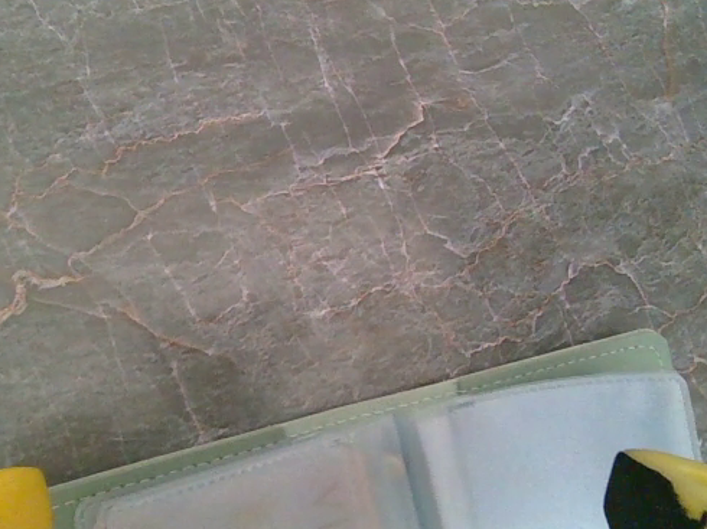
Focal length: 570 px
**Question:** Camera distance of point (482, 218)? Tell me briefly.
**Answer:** I'd say 15.1 cm.

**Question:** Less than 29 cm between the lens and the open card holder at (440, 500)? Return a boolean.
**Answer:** True

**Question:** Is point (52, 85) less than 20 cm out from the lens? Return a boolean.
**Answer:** True

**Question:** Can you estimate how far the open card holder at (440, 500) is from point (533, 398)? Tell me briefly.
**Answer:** Roughly 3.2 cm in a straight line.

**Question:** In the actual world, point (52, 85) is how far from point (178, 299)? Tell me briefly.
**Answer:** ~5.8 cm

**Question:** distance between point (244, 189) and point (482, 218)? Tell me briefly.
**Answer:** Estimated: 6.2 cm.

